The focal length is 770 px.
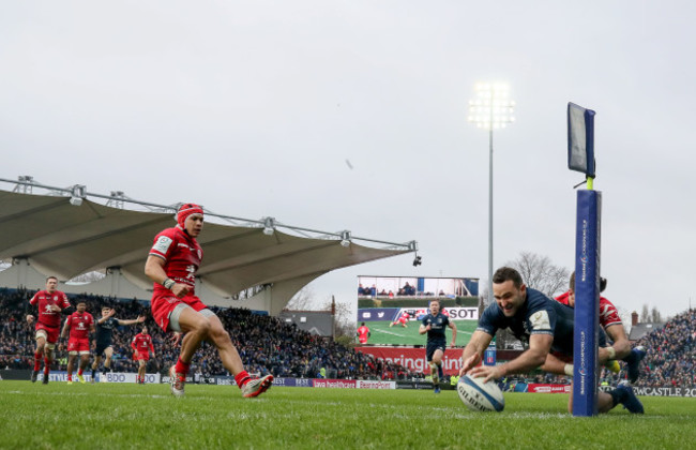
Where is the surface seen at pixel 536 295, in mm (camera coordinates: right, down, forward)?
(1699, 630, 6961)

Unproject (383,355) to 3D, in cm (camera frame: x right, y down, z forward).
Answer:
(262, 950, 5653)

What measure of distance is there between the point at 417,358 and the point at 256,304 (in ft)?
40.4

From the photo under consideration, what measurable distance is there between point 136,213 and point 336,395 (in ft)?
73.9

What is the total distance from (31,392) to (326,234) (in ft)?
101

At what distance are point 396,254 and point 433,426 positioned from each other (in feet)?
130

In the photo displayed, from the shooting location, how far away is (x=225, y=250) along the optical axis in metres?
42.3

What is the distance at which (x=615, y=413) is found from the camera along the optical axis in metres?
7.95

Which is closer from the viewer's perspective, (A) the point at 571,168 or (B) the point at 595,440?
(B) the point at 595,440

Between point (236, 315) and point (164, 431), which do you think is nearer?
point (164, 431)

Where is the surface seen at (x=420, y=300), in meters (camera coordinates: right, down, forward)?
(5.04, 5.27, 54.03)

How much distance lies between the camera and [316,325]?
77.4 metres

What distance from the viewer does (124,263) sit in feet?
142

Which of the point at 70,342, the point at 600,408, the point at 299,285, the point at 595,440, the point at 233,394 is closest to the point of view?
the point at 595,440

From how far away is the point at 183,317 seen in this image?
827 cm

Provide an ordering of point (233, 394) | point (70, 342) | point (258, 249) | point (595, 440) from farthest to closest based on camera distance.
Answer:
1. point (258, 249)
2. point (70, 342)
3. point (233, 394)
4. point (595, 440)

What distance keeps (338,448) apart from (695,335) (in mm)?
42110

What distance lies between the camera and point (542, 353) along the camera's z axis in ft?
21.5

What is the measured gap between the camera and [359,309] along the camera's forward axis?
178ft

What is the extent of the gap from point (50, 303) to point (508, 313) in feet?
38.6

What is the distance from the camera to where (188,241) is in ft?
28.7

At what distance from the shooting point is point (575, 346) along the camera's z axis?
613 centimetres

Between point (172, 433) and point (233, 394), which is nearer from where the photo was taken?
point (172, 433)
